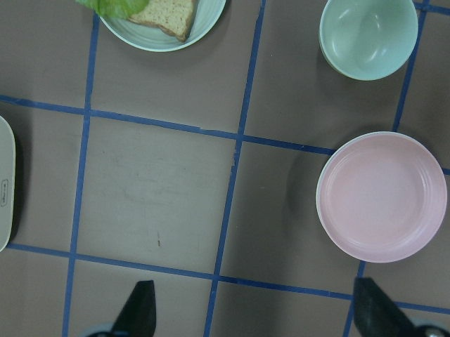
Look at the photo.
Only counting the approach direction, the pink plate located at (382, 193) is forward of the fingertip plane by 0.36 m.
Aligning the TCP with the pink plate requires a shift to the right.
